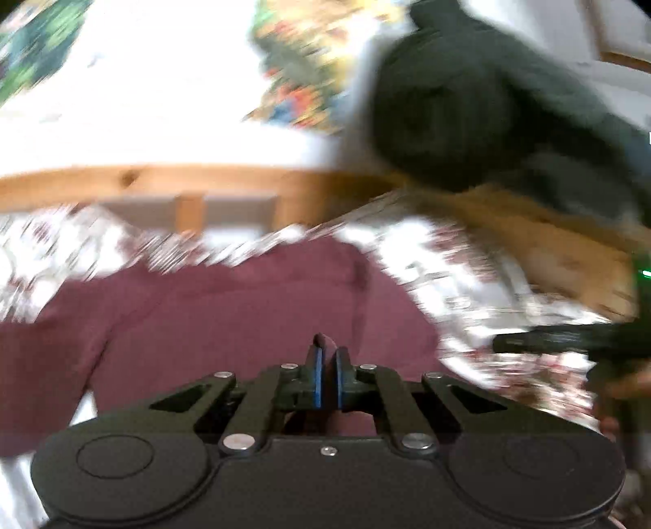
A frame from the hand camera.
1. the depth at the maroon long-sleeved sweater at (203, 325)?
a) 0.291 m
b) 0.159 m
a
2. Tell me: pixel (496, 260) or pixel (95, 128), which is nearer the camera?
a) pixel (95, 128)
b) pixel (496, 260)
a
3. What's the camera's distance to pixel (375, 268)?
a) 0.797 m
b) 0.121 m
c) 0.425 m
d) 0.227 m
c
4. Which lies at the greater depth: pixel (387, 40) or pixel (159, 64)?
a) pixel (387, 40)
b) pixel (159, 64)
a
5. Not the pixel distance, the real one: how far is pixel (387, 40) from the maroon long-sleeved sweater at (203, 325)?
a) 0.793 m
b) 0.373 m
a
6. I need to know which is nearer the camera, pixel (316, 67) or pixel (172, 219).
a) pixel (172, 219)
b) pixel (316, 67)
a
